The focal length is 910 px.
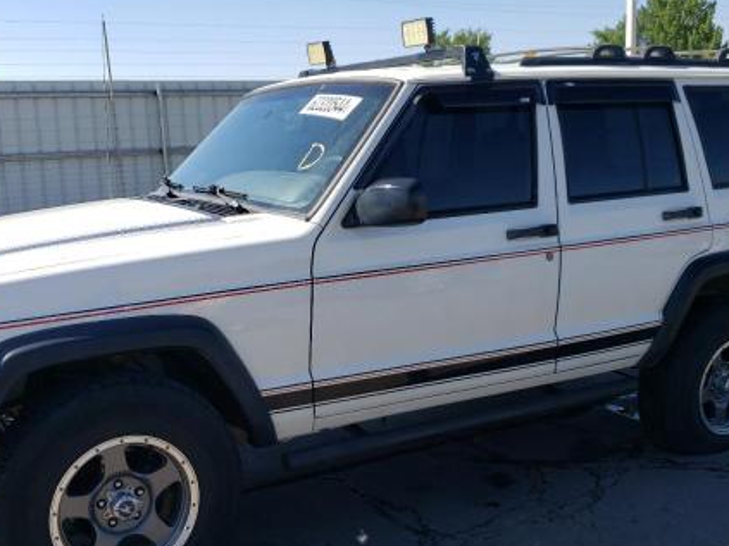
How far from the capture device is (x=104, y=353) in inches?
126

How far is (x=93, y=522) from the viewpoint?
3.34 meters

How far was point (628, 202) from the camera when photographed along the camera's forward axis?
180 inches

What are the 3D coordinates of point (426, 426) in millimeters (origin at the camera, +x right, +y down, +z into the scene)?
(280, 695, 4093)

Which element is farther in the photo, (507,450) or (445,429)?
(507,450)

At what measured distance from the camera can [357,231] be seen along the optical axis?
370cm

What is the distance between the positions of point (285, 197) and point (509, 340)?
1236 mm

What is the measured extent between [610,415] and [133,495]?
351cm

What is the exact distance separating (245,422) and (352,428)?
0.62 meters

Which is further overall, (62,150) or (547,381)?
(62,150)

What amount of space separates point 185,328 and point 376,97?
138 centimetres

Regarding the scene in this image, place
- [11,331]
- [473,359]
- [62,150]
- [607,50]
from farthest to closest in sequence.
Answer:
[62,150], [607,50], [473,359], [11,331]

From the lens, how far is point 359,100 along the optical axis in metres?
4.05

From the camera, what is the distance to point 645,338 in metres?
4.71

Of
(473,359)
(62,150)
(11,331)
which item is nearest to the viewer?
(11,331)

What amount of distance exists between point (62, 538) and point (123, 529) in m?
0.24

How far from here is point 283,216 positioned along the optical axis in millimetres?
3768

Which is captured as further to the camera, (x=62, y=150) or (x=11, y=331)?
(x=62, y=150)

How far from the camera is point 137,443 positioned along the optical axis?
3.31 metres

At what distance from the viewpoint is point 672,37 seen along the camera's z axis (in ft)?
220

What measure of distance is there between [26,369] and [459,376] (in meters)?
1.88

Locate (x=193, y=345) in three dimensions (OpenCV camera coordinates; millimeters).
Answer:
(-631, 268, 3328)

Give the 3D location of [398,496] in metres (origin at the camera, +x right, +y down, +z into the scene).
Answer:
(0.18, 1.15, 4.61)
